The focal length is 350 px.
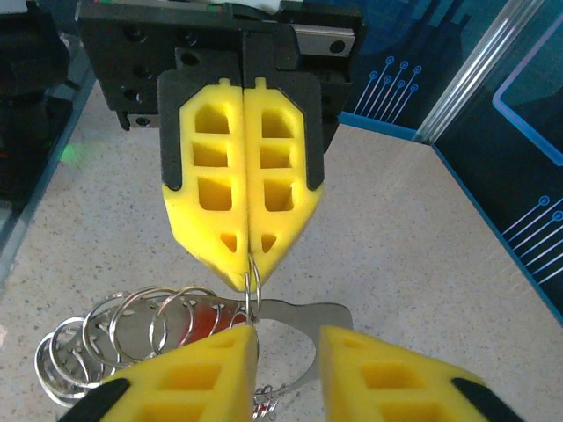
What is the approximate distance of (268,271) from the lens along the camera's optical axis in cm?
10.7

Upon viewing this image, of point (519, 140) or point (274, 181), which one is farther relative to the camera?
point (519, 140)

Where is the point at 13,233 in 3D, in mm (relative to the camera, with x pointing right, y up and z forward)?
(-256, -18, 324)

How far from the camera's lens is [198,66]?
4.40 inches

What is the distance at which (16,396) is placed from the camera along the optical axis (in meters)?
0.242

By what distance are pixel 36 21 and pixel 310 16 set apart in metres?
0.310

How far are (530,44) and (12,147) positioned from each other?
2.854ft

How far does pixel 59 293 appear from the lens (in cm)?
30.0

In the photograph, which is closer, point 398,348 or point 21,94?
point 398,348

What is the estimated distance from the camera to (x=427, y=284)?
474 mm

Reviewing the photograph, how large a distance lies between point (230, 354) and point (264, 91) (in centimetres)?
8.0

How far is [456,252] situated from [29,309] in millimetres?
560

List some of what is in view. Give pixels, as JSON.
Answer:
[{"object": "key", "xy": [207, 321]}, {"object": "keyring", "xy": [113, 338]}]

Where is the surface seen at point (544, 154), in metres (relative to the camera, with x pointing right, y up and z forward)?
(0.472, 0.109, 0.613)

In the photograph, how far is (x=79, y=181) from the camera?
1.283 ft

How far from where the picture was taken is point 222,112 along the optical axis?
110 mm

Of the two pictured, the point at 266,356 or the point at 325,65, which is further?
the point at 266,356

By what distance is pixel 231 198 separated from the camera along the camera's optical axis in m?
0.106
